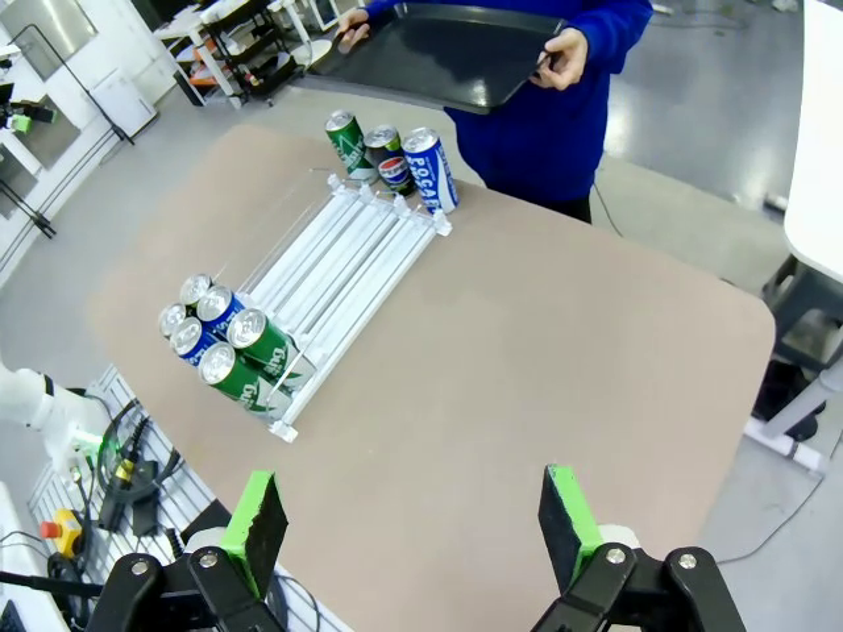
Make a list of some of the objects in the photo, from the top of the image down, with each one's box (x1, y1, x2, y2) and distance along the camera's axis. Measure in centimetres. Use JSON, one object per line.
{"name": "white table", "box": [154, 0, 331, 109], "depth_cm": 229.5}
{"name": "green soda can", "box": [325, 111, 378, 183], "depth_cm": 68.4}
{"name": "black pepsi can", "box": [364, 125, 416, 196], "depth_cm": 66.0}
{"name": "blue soda can", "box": [402, 128, 458, 213], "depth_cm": 60.8}
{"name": "white can rack", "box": [238, 174, 452, 442], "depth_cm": 70.2}
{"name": "blue soda can", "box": [196, 284, 244, 340], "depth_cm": 54.9}
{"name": "green soda can", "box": [227, 308, 316, 388], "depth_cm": 51.5}
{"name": "blue soda can", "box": [170, 316, 219, 366], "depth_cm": 53.7}
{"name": "green soda can", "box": [198, 342, 292, 420], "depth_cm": 50.2}

